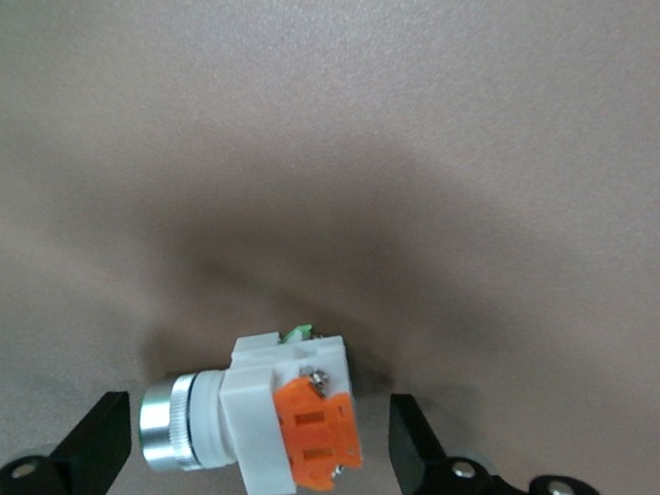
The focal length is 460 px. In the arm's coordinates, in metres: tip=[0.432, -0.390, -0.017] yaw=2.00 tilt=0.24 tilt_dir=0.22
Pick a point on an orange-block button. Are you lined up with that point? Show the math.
Orange-block button: pixel (317, 426)
Where the gripper would land: (260, 404)
Error right in the picture ≈ 0.020 m
Error up in the picture ≈ 0.019 m (as if seen from straight overhead; perspective puts the point's pixel below the landing spot)
Picture right, in the arm's axes = (cos(yaw), sin(yaw)) = (cos(2.00), sin(2.00)) = (-0.416, 0.909)
Picture up, in the arm's axes = (-sin(yaw), cos(yaw)) = (-0.909, -0.416)
Move = error right · picture right + error up · picture up = 0.020 · (-0.416, 0.909) + 0.019 · (-0.909, -0.416) = (-0.026, 0.010) m
Goal = tip + move = (0.432, -0.390) + (-0.026, 0.010) = (0.406, -0.380) m
Distance to move = √((-0.026)² + 0.010²) = 0.028 m
Lined up (within 0.02 m)? 0.028 ≥ 0.02, so no
